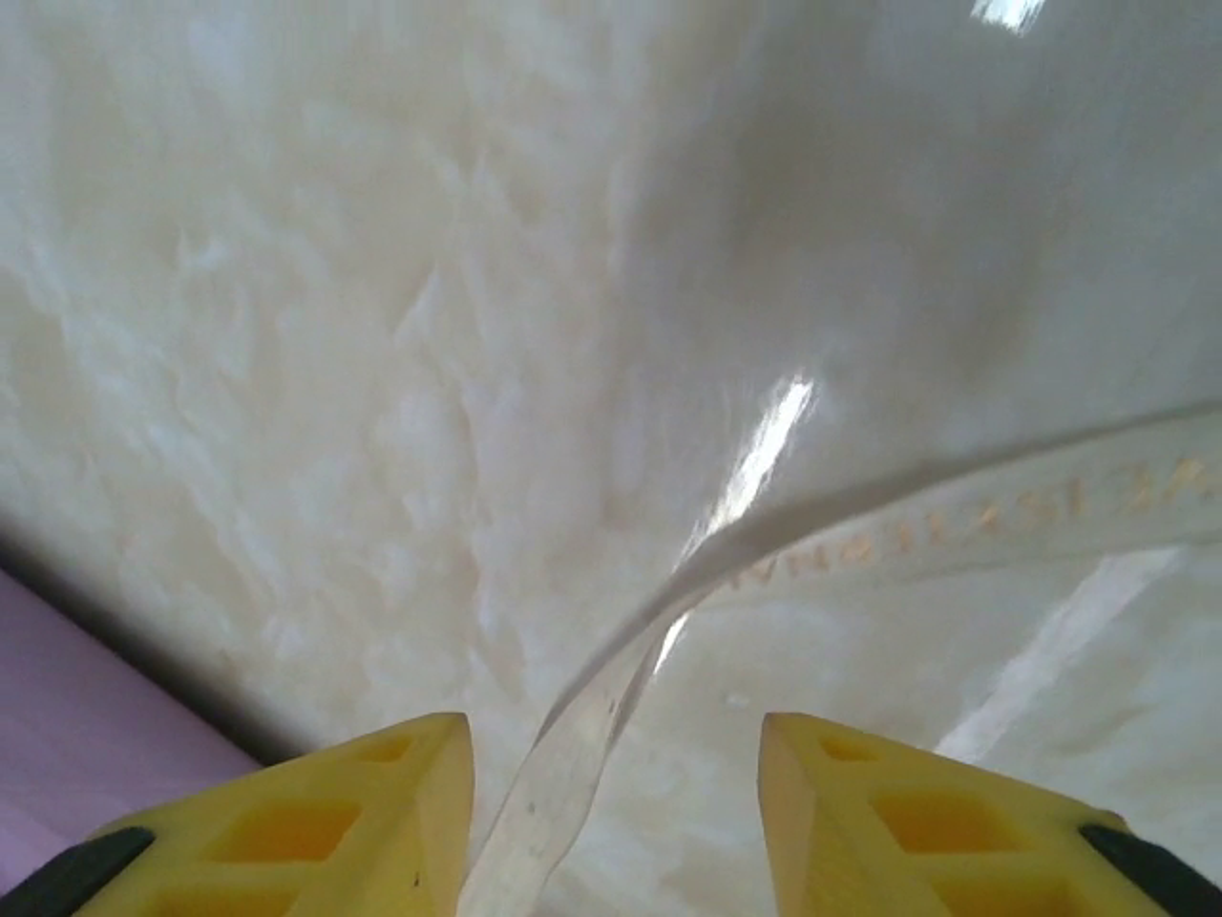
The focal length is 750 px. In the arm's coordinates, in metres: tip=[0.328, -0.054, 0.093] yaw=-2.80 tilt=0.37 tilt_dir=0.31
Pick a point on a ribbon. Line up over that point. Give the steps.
Ribbon: pixel (594, 719)
Going straight down, the gripper lands at: (751, 473)
Error right in the picture ≈ -0.038 m
Error up in the picture ≈ -0.083 m
Picture right, in the arm's axes = (cos(yaw), sin(yaw)) = (cos(-2.80), sin(-2.80)) = (-0.942, -0.335)
Picture up, in the arm's axes = (-sin(yaw), cos(yaw)) = (0.335, -0.942)
Move = error right × picture right + error up × picture up = -0.038 × (-0.942, -0.335) + (-0.083) × (0.335, -0.942) = (0.008, 0.091) m
New position = tip + move = (0.328, -0.054) + (0.008, 0.091) = (0.336, 0.037) m
Distance to move = √(0.008² + 0.091²) = 0.091 m
Already lined up (within 0.02 m)? 0.091 ≥ 0.02, so no
